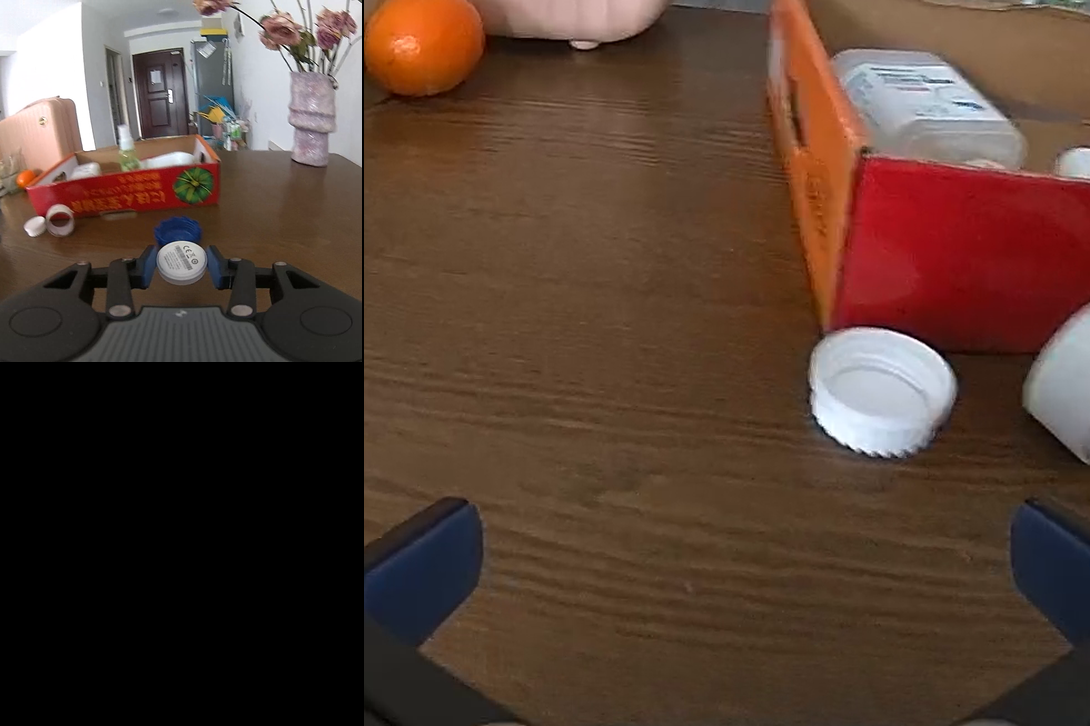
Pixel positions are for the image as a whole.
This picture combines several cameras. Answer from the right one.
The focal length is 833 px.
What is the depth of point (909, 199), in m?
0.238
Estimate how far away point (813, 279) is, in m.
0.298
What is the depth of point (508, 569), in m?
0.193
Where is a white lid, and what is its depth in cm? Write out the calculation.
Location: (882, 389)
Edge pixels: (809, 370), (949, 416)
Size in pixels = √((949 - 809)² + (416 - 370)²) = 147 px
Real size ≈ 4.3 cm
Distance = focal length · real size / size in pixels = 833 · 4.3 / 147 = 24.4 cm
